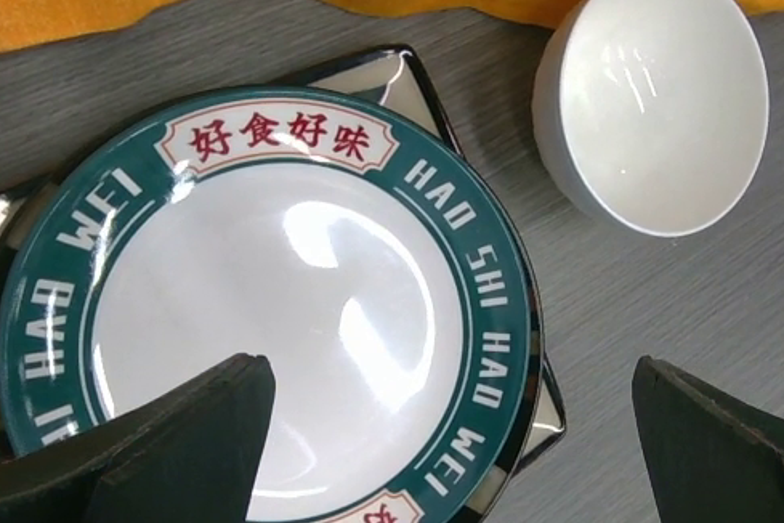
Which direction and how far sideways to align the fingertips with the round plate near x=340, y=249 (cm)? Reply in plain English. Maybe 4.8 centimetres left.
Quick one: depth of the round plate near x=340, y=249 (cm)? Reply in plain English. About 26.4 centimetres.
